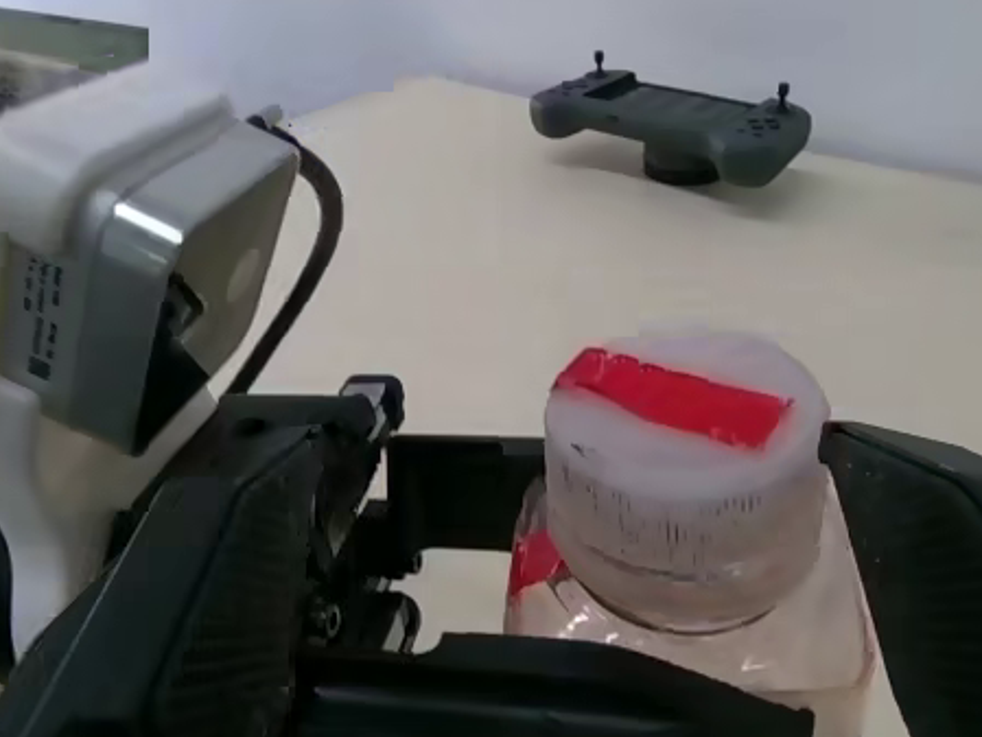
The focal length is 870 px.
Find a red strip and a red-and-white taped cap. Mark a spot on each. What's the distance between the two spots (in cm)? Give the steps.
Red strip: at (740, 416), depth ≈ 10.5 cm
Red-and-white taped cap: at (685, 475), depth ≈ 10.0 cm
Offset in the image plane ≈ 1.0 cm
Depth offset = 10.5 − 10.0 = 0.5 cm
Distance = √(offset in the image plane² + depth offset²) = √(1.0² + 0.5²) = 1.1 cm
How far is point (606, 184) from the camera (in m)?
0.644
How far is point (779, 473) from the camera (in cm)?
10.1
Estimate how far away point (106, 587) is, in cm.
6.7
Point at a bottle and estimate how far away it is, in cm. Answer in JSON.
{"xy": [681, 536], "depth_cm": 10.2}
